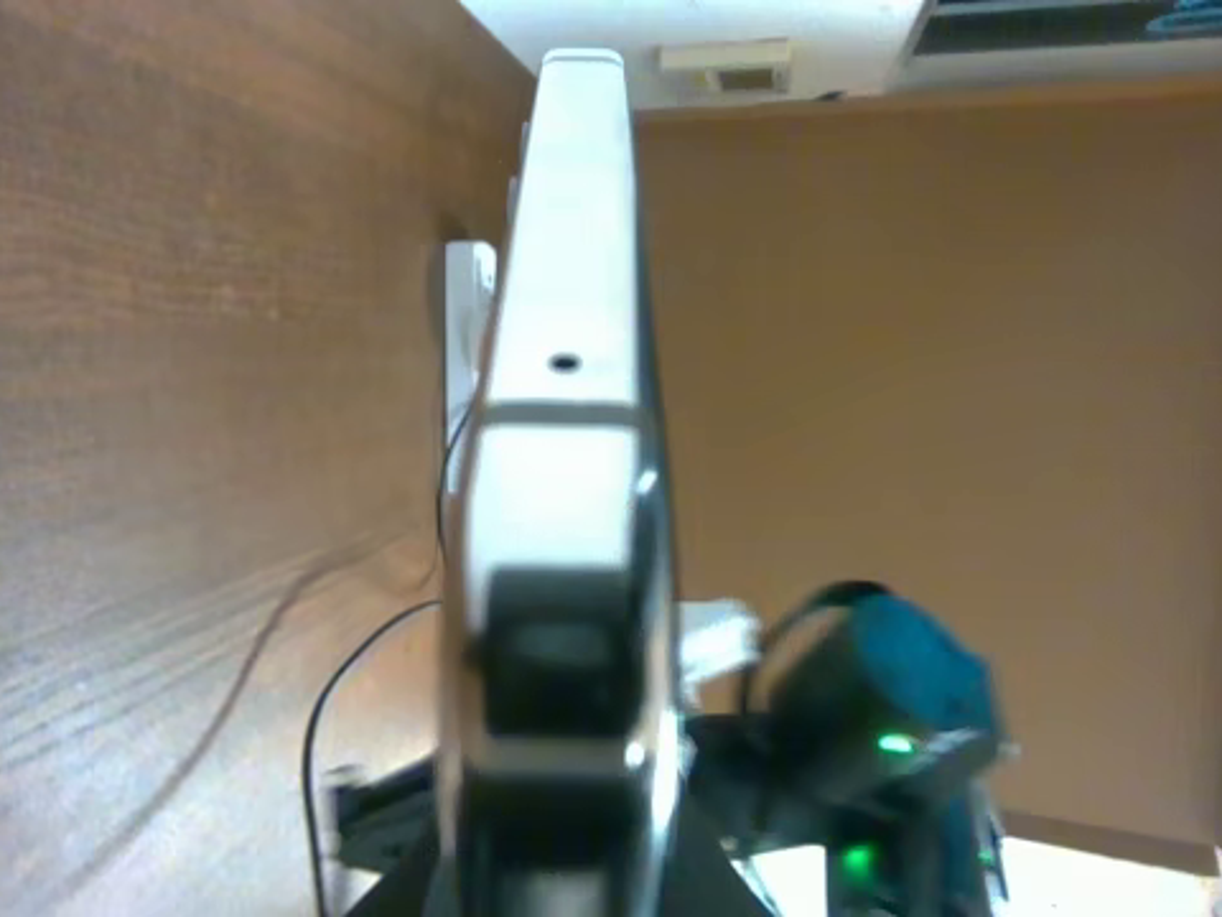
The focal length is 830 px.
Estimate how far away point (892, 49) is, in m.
0.789
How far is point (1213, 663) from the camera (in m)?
0.882
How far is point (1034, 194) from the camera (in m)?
0.900
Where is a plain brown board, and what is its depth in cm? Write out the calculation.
Position in the image: (981, 294)
Edge pixels: (984, 93), (1037, 833)
Size in the image = √((1037 - 984)² + (833 - 93)²) = 742 px
Physical size ≈ 85.2 cm
Distance from the camera = focal length × physical size / size in the image = 830 × 85.2 / 742 = 95.3 cm
